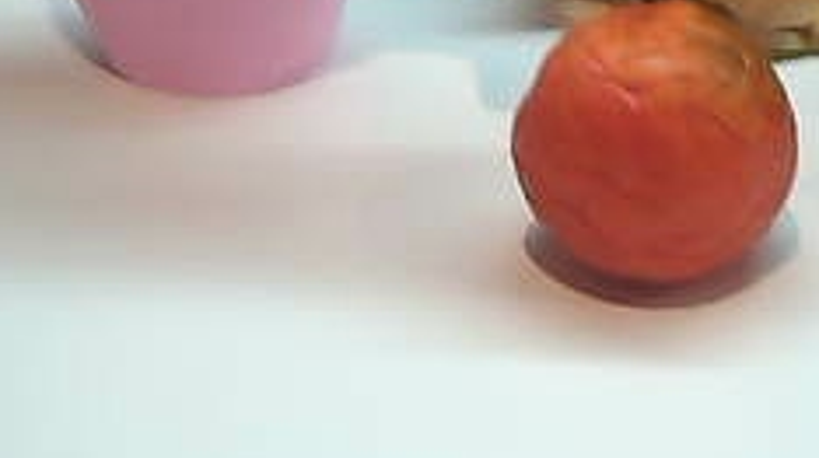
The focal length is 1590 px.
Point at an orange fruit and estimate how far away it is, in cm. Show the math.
Pixel: (652, 138)
Edges: (592, 17), (717, 267)
Apparent size = sqrt((717 - 592)**2 + (267 - 17)**2) = 280 px
True size ~ 7.2 cm
Depth = focal length * true size / apparent size = 1590 * 7.2 / 280 = 40.9 cm
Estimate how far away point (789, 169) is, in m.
0.412
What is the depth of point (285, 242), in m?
0.453
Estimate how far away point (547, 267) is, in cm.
43.6
